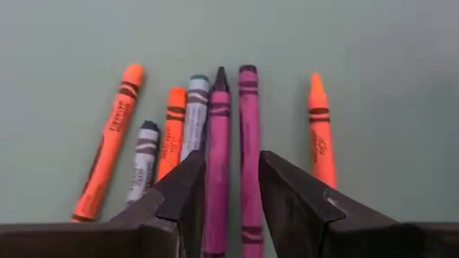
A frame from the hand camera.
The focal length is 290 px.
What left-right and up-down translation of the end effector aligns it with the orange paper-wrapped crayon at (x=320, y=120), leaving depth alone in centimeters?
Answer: right: 3.5 centimetres, up: 1.5 centimetres
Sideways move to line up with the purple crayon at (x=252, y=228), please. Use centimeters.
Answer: right: 0.7 centimetres
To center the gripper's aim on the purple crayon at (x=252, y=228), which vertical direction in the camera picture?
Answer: down
